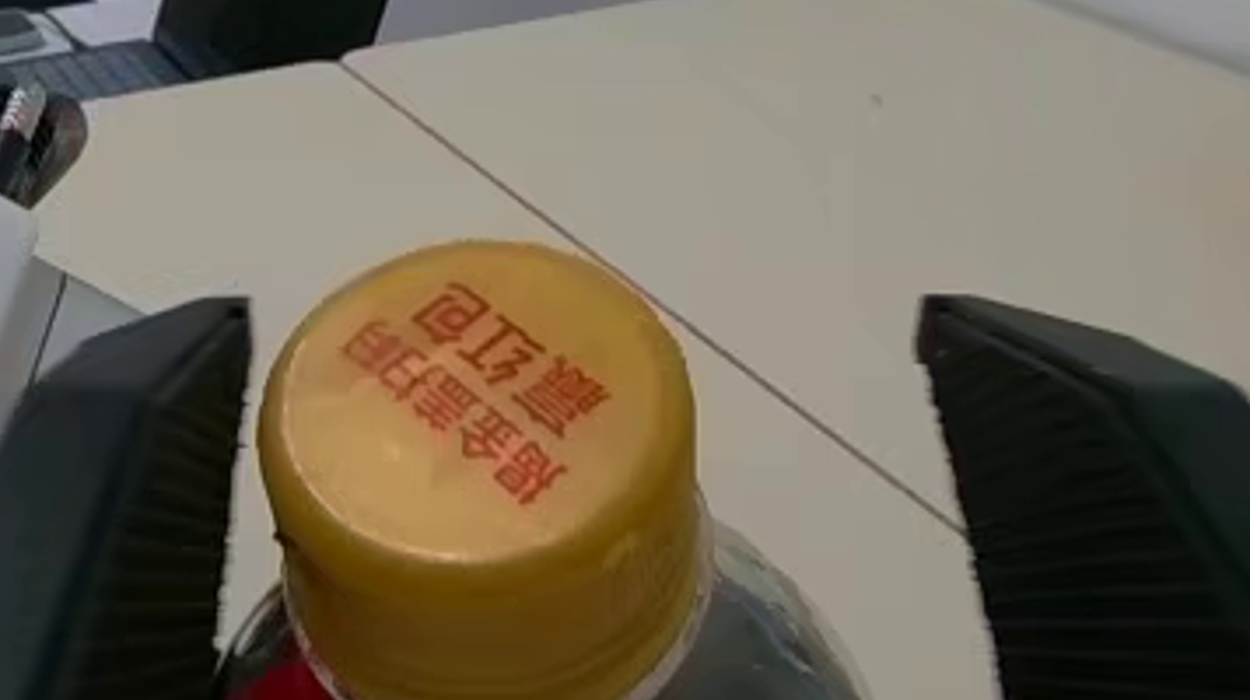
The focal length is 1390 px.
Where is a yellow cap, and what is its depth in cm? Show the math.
Location: (481, 411)
Edges: (279, 534), (691, 452)
Span in the image = sqrt((691 - 279)**2 + (534 - 452)**2) = 420 px
True span ~ 2.5 cm
Distance from the camera = focal length * true span / span in the image = 1390 * 2.5 / 420 = 8.3 cm
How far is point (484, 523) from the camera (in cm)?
7.5
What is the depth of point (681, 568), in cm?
8.2
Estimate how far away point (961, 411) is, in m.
0.09
